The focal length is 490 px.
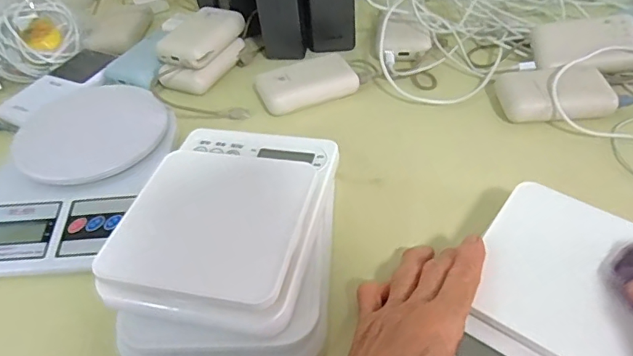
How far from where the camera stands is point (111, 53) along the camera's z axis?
2.095 ft

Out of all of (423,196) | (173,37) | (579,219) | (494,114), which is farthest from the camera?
(173,37)

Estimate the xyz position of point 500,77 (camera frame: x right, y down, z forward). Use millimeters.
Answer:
(197, -108, 526)

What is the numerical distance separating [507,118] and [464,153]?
0.065 meters

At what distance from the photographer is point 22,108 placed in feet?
1.781

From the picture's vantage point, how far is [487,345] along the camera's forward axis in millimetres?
311

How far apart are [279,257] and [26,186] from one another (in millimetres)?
268

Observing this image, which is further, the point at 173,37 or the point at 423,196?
the point at 173,37

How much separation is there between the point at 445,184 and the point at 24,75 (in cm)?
52.2

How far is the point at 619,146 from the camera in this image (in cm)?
44.5

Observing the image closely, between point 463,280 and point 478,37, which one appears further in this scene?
point 478,37

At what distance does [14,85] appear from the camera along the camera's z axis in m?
0.622

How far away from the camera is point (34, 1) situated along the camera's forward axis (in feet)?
2.005

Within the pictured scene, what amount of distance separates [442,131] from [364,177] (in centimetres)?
9.9

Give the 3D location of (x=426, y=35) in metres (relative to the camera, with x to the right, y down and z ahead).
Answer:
(0.129, -0.167, 0.576)

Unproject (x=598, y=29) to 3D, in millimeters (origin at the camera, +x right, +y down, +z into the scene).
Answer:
(297, -156, 518)

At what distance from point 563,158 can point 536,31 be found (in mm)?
164

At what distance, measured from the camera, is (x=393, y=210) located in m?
0.426

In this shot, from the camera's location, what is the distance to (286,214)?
339mm

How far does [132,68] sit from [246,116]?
0.549 ft

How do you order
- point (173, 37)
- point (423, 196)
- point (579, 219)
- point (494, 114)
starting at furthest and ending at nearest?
point (173, 37)
point (494, 114)
point (423, 196)
point (579, 219)

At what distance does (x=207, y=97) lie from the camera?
562 mm
